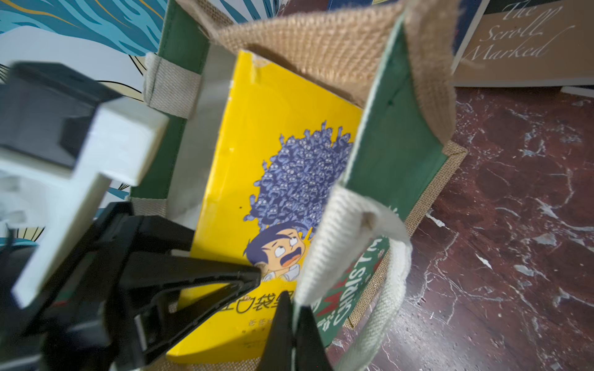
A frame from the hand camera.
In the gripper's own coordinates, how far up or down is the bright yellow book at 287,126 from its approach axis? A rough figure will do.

Up: 6 cm.

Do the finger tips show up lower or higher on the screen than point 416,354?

Higher.

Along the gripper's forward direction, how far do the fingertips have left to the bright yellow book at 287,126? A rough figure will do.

Approximately 5 cm.

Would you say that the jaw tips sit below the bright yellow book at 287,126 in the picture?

Yes.

